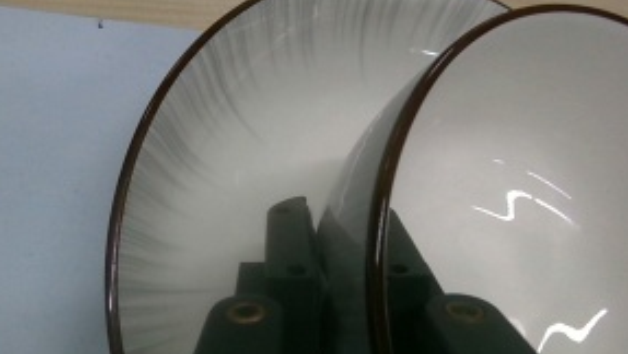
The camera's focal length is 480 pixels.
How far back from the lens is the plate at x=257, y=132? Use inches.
5.2 inches

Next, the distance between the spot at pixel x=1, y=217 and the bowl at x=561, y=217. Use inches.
5.8 inches

